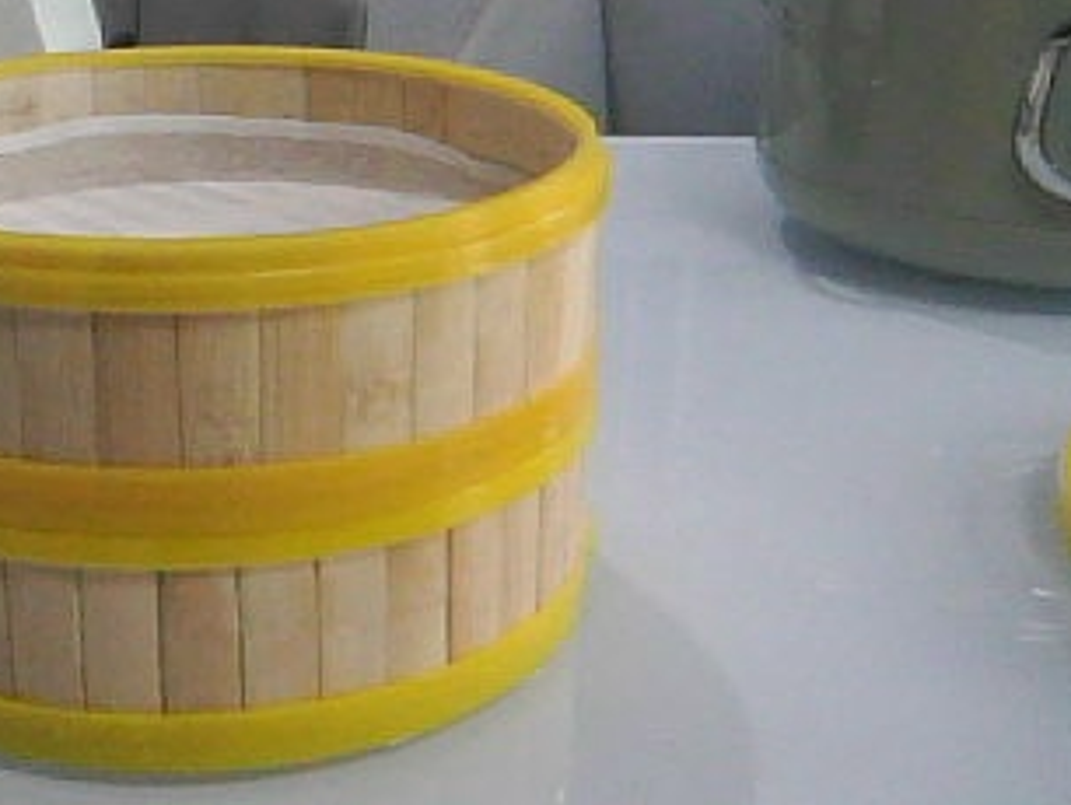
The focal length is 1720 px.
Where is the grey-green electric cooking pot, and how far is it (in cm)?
(978, 124), 65.9 cm
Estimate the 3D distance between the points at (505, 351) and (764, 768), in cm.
11.7
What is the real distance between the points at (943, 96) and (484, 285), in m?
0.363
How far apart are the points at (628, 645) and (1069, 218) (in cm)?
31.5
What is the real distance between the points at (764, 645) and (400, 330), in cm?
15.3
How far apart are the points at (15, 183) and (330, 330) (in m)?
0.203
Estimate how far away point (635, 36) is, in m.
1.079
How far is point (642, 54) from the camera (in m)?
1.079
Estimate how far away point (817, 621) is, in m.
0.473
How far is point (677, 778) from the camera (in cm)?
40.6
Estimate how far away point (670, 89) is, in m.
1.079
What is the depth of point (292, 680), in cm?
39.5
